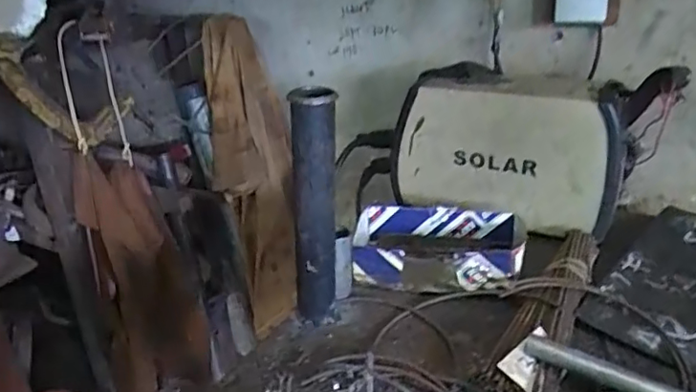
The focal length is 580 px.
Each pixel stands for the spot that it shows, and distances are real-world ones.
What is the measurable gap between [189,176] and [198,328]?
1.206 feet

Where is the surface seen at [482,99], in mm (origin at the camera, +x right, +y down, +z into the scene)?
(200, -143, 869)

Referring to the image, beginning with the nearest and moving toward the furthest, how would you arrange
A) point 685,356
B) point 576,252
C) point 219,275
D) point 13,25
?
point 685,356
point 576,252
point 13,25
point 219,275

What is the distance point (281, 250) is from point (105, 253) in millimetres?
429

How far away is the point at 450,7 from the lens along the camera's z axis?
3.387ft

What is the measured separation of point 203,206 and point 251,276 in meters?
0.247

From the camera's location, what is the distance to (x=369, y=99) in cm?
120.8

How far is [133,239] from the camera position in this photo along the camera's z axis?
1062 millimetres

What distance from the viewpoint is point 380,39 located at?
111.5cm

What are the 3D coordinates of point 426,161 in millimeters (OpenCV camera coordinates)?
(128, -57, 944)

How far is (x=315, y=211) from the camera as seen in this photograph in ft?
2.209

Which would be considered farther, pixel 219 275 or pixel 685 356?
pixel 219 275

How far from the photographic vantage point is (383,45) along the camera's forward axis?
112.5cm

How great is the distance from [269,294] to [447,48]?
2.547ft

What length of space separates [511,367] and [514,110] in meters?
0.392

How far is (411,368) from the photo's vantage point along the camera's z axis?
0.646 meters

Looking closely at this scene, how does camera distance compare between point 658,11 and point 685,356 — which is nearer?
point 685,356

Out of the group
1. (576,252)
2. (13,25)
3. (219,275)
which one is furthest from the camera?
(219,275)

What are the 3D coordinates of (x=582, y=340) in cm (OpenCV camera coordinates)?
(28.3, 17.4, 70.1)

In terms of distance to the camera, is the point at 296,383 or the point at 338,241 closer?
the point at 296,383

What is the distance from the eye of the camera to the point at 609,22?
35.23 inches

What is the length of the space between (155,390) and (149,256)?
1.151 feet

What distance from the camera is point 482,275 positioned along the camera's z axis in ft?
2.515
